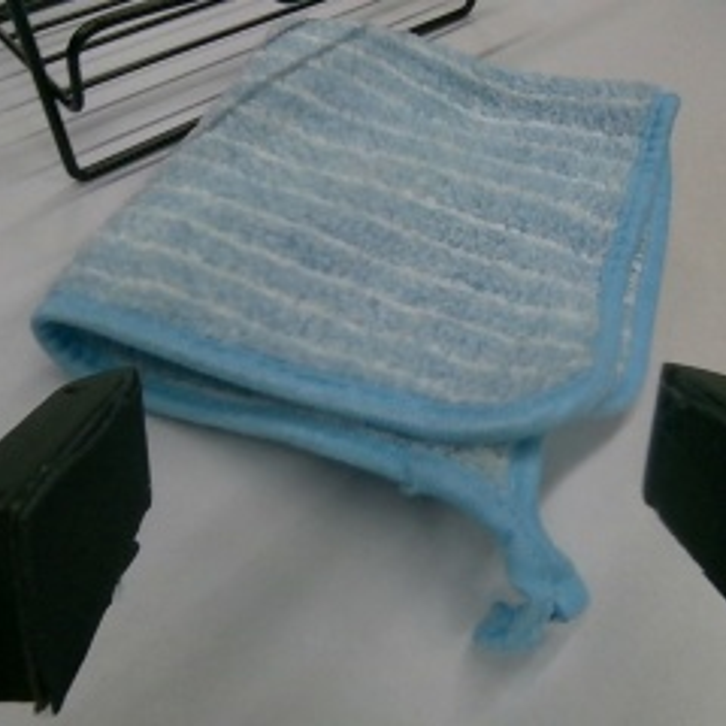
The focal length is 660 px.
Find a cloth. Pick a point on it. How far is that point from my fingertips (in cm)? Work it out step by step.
Where the fingertips would meet: at (383, 406), depth ~ 11.4 cm
Cloth: at (382, 258), depth ~ 18.2 cm
Forward = object depth - fingertip depth = 18.2 - 11.4 = 6.8 cm
Right of the fingertips ~ 0.6 cm
Down from the fingertips ~ -3.7 cm
Distance = sqrt(forward**2 + right**2 + down**2) = sqrt(6.8**2 + 0.6**2 + (-3.7)**2) = 7.8 cm
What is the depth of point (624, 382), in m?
0.17
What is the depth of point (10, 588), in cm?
6.5
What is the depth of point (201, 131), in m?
0.21
